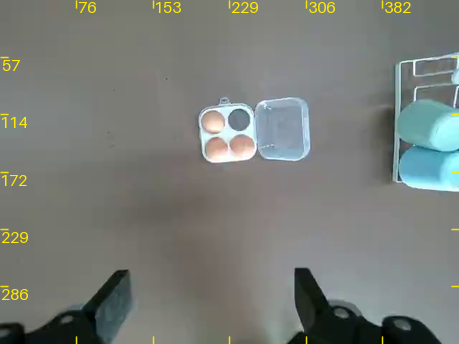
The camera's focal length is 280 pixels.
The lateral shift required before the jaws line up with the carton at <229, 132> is 0.006 m right.
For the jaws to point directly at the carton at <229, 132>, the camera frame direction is up.
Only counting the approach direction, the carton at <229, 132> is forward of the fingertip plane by 0.371 m.
